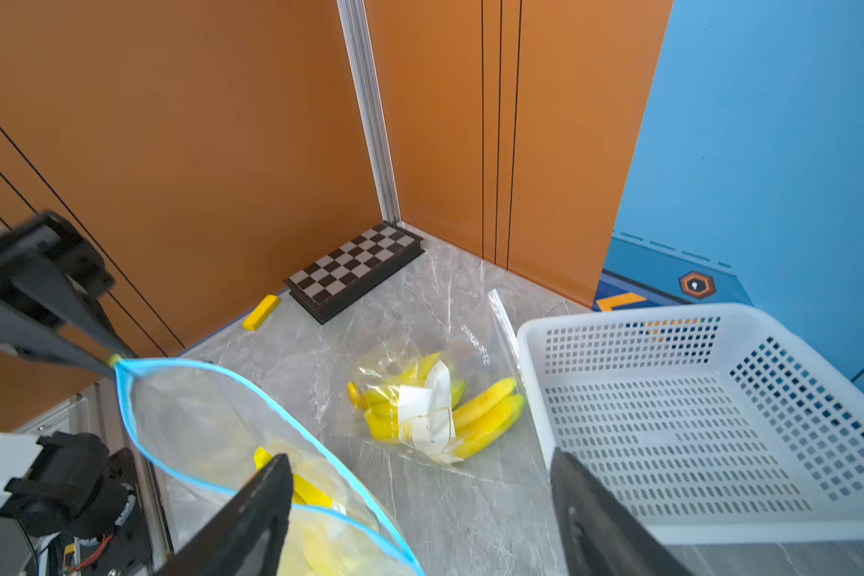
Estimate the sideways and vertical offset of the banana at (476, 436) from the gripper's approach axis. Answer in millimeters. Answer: right 72, down 289
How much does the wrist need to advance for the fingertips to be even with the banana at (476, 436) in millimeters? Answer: 256
